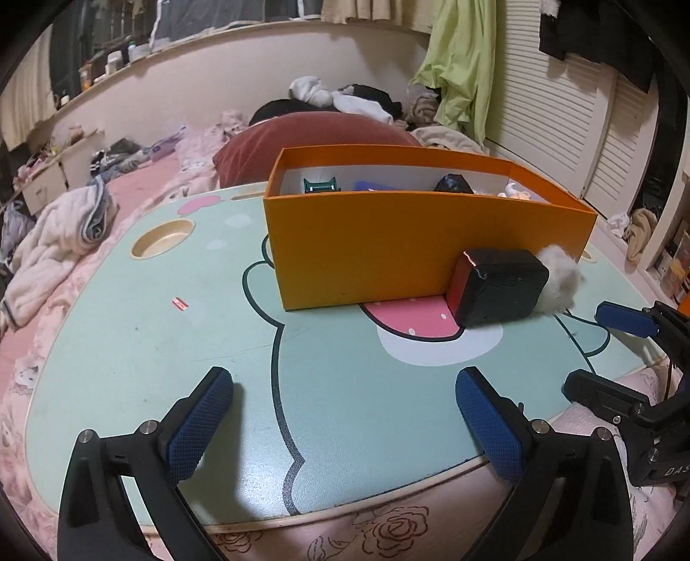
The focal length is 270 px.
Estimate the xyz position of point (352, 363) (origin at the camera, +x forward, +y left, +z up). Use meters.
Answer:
(0.126, -0.003, -0.033)

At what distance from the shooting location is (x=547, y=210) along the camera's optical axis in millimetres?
124

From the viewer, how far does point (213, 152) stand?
26.41 inches

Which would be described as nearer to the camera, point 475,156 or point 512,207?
point 512,207

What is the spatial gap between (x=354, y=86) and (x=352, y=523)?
1330 millimetres

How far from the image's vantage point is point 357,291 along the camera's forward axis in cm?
14.9

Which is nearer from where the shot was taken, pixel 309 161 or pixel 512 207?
pixel 512 207

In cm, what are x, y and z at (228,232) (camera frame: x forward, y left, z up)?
(22.4, 10.7, 5.7)

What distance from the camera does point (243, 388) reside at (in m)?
0.114

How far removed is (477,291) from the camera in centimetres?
12.5

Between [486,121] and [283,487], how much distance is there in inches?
49.26

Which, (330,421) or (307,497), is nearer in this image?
(307,497)

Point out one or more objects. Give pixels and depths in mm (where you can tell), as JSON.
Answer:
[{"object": "tiny red-and-white scrap", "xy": [181, 303], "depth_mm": 156}, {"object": "orange box", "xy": [370, 255], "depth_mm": 133}, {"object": "mint cartoon lap table", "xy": [151, 345], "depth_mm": 129}, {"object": "fluffy white puff", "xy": [560, 281], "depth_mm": 134}, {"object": "red cushion", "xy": [301, 143]}]

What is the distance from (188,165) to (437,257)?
0.780 metres

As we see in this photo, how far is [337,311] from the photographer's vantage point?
15.1cm

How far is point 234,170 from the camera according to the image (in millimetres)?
342

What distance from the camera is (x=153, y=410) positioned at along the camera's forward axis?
0.099m

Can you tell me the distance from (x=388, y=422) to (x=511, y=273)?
9.8cm
